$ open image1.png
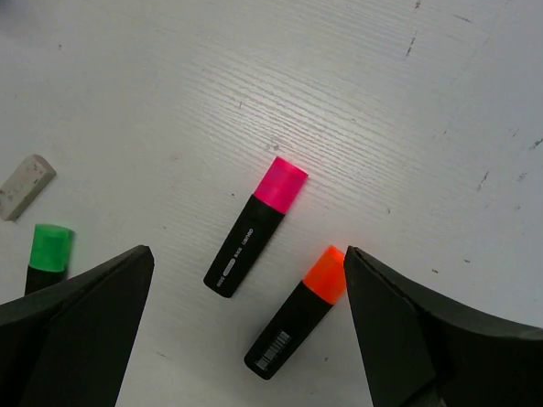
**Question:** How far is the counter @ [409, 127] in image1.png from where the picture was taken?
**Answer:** around 249 millimeters

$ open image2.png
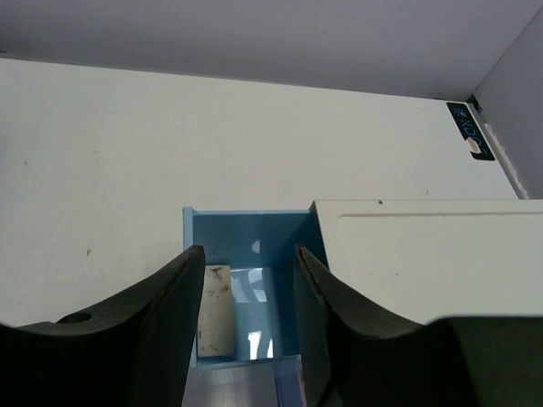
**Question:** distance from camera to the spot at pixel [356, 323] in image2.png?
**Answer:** around 73 millimeters

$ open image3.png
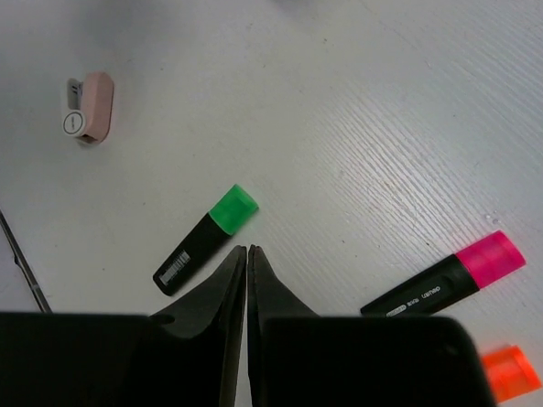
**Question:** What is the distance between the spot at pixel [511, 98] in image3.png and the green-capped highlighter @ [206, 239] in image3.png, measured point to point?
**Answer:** around 241 millimeters

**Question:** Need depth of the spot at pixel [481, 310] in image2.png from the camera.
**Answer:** around 166 millimeters

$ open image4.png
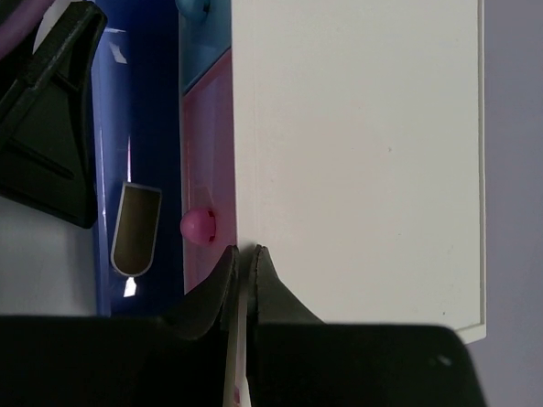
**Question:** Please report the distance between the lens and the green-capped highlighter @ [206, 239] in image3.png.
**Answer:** around 279 millimeters

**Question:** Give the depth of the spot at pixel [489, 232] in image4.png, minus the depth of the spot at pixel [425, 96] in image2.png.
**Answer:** -181 millimeters

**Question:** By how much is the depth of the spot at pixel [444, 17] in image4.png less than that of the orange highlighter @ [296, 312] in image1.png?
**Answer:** 36 millimeters

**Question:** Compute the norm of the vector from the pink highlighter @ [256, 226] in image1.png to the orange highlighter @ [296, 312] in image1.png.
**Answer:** around 65 millimeters

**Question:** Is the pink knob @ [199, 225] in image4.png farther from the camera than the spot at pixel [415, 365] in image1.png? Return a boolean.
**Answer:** true

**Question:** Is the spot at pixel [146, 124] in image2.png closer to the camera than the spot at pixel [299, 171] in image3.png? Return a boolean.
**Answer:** false

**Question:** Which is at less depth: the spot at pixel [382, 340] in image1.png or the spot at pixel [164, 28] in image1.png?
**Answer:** the spot at pixel [382, 340] in image1.png

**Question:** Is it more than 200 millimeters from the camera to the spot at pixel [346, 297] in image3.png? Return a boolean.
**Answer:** true

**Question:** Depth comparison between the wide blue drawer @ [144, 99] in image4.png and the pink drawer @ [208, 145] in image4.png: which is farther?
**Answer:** the wide blue drawer

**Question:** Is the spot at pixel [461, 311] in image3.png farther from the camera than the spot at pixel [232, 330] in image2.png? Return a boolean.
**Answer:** true

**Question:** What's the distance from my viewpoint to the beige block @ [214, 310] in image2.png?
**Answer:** around 207 millimeters

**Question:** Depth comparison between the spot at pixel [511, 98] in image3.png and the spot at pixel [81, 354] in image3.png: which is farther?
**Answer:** the spot at pixel [511, 98] in image3.png

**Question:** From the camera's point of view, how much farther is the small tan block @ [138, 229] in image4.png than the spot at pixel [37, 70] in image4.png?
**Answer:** around 109 millimeters

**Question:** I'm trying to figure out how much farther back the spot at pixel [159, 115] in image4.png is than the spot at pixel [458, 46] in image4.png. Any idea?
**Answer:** around 61 millimeters

